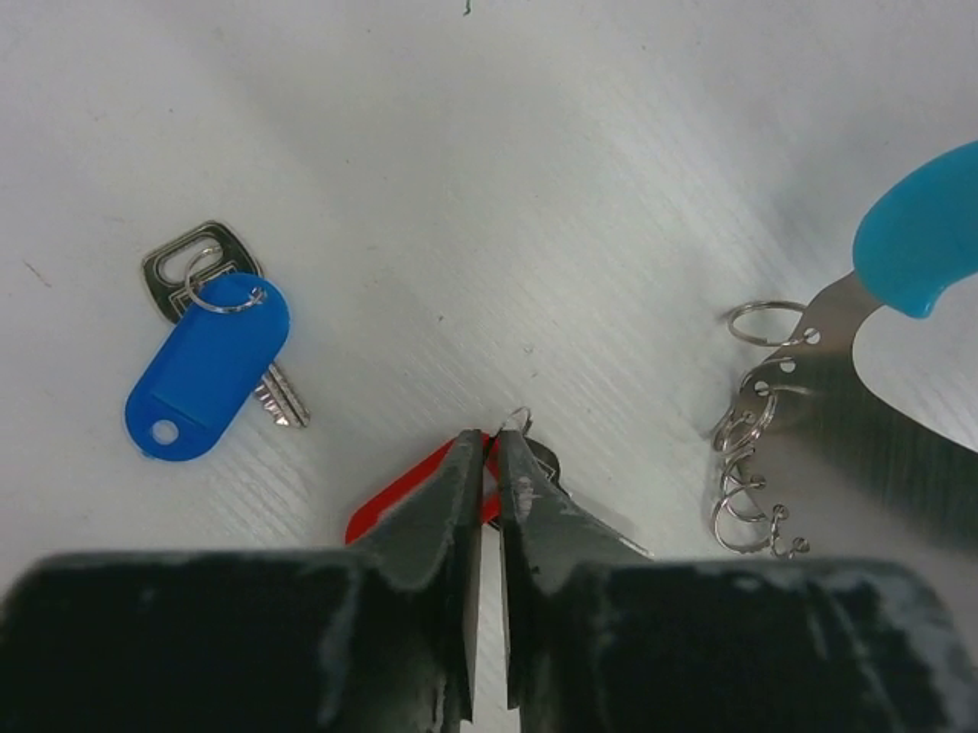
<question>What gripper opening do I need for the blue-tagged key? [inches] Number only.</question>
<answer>0.8</answer>
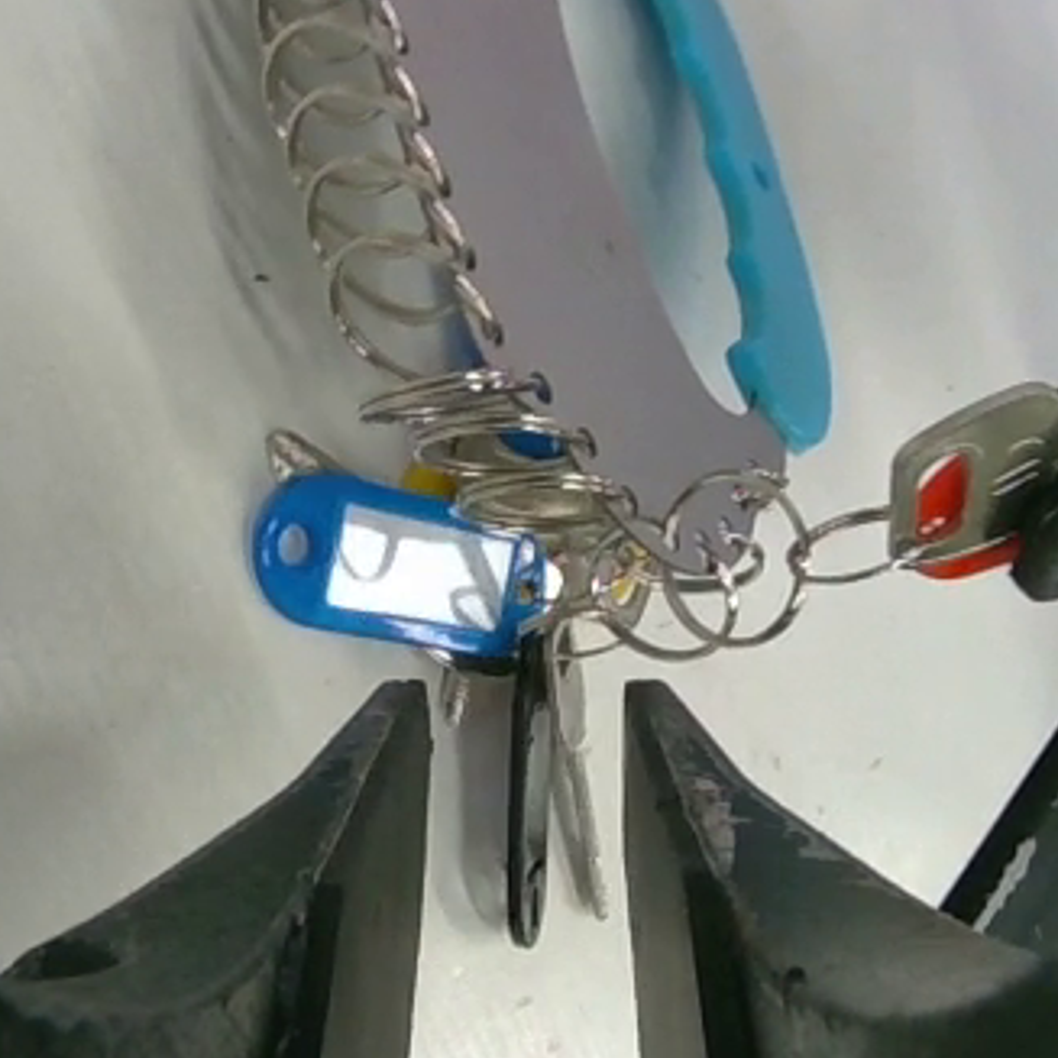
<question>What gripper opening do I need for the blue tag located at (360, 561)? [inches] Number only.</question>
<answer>0.8</answer>
